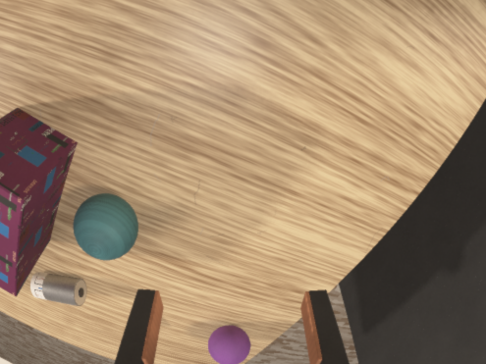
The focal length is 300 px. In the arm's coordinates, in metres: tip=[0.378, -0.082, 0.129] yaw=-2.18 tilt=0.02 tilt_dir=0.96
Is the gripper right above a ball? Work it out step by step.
Ball: pixel (105, 227)
Going straight down, the gripper lands at: (235, 189)
Error right in the image: about -0.073 m
Error up in the image: about -0.003 m
Image right, in the arm's axes = (cos(yaw), sin(yaw)) = (cos(-2.18), sin(-2.18)) = (-0.572, -0.820)
Image up, in the arm's axes = (-sin(yaw), cos(yaw)) = (0.820, -0.572)
Move = error right * image right + error up * image up = -0.073 * (-0.572, -0.820) + (-0.003) * (0.820, -0.572) = (0.039, 0.062) m
New position = tip + move = (0.378, -0.082) + (0.039, 0.062) = (0.417, -0.020) m
Length of the move = sqrt(0.039^2 + 0.062^2) = 0.073 m
Lined up (within 0.02 m)? 0.073 >= 0.02, so no
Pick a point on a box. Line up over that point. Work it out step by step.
Box: pixel (9, 195)
Going straight down, the gripper lands at: (235, 189)
Error right in the image: about -0.107 m
Error up in the image: about 0.035 m
Image right, in the arm's axes = (cos(yaw), sin(yaw)) = (cos(-2.18), sin(-2.18)) = (-0.572, -0.820)
Image up, in the arm's axes = (-sin(yaw), cos(yaw)) = (0.820, -0.572)
Move = error right * image right + error up * image up = -0.107 * (-0.572, -0.820) + 0.035 * (0.820, -0.572) = (0.090, 0.068) m
New position = tip + move = (0.378, -0.082) + (0.090, 0.068) = (0.468, -0.014) m
Length of the move = sqrt(0.090^2 + 0.068^2) = 0.113 m
Lined up before the move (within 0.02 m)? 0.113 >= 0.02, so no
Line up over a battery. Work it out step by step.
Battery: pixel (59, 288)
Going straight down, the gripper lands at: (235, 189)
Error right in the image: about -0.154 m
Error up in the image: about -0.098 m
Image right, in the arm's axes = (cos(yaw), sin(yaw)) = (cos(-2.18), sin(-2.18)) = (-0.572, -0.820)
Image up, in the arm's axes = (-sin(yaw), cos(yaw)) = (0.820, -0.572)
Move = error right * image right + error up * image up = -0.154 * (-0.572, -0.820) + (-0.098) * (0.820, -0.572) = (0.008, 0.182) m
New position = tip + move = (0.378, -0.082) + (0.008, 0.182) = (0.386, 0.100) m
Length of the move = sqrt(0.008^2 + 0.182^2) = 0.182 m
Lined up before the move (within 0.02 m)? 0.182 >= 0.02, so no
